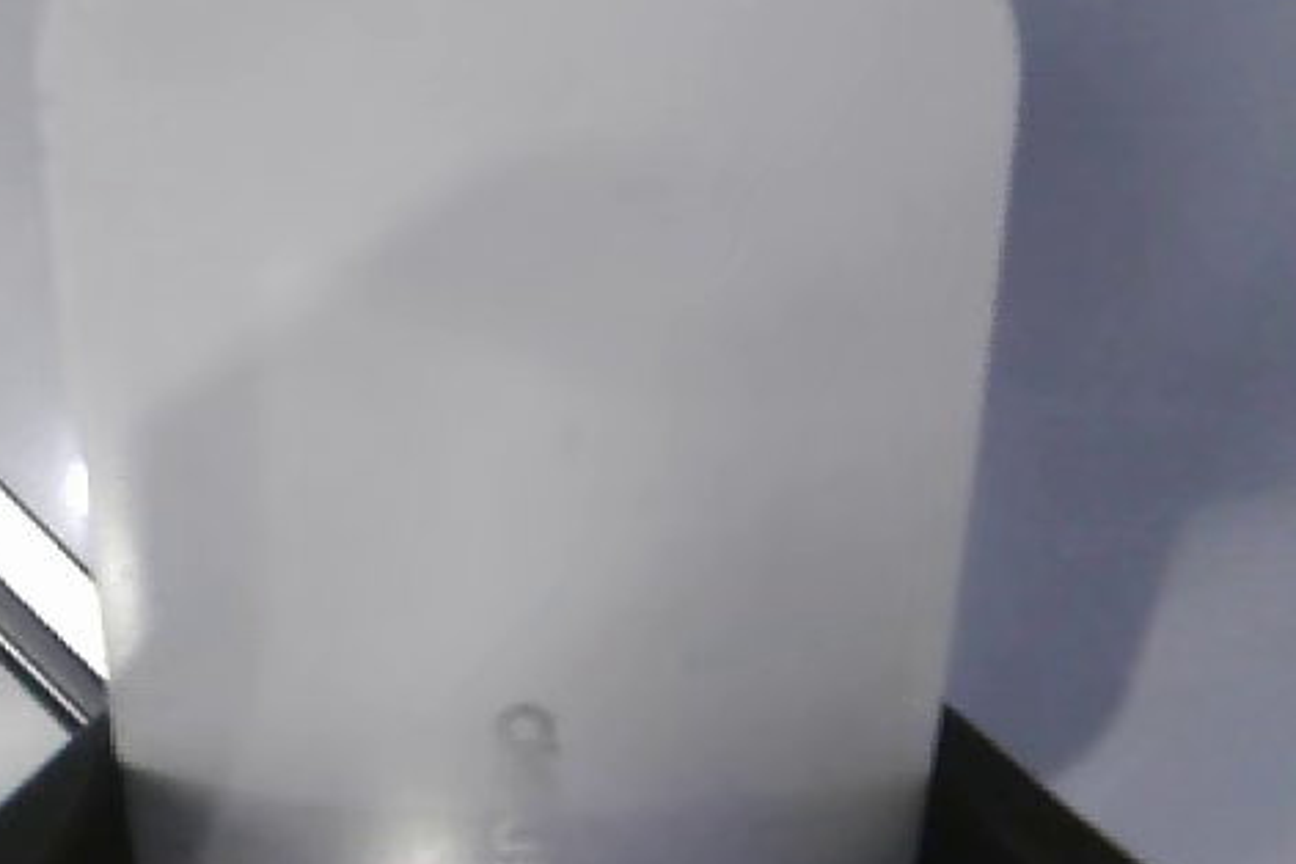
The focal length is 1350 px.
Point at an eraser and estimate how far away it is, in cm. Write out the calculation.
Position in the image: (529, 433)
Edges: (94, 542), (961, 542)
Size in the image = 961 - 94 = 867 px
True size ~ 5.8 cm
Distance = focal length * true size / size in the image = 1350 * 5.8 / 867 = 9.0 cm
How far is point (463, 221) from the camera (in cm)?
8.3
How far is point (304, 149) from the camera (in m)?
0.082
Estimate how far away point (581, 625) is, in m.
0.092
